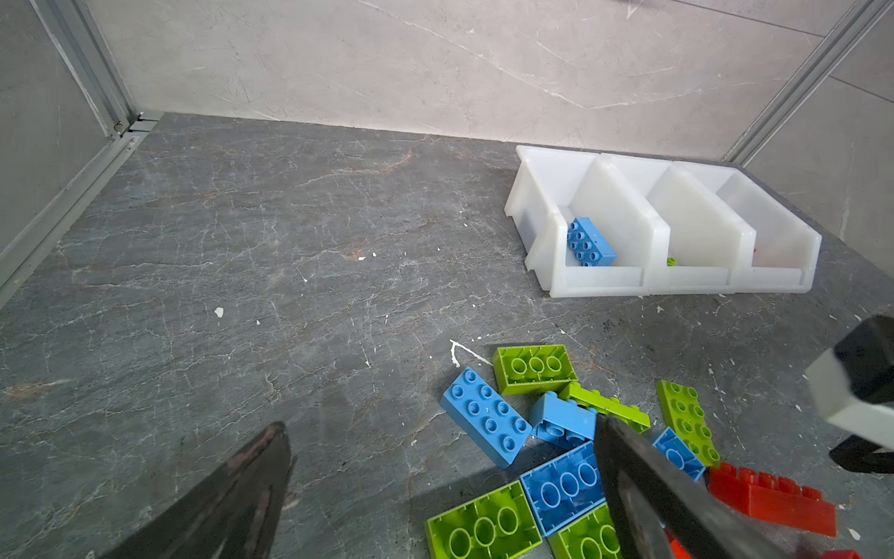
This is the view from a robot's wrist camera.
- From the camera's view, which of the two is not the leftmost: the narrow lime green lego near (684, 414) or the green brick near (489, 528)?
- the narrow lime green lego
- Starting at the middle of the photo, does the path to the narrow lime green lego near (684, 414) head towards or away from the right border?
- towards
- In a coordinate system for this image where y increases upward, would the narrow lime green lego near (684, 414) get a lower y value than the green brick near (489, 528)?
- no
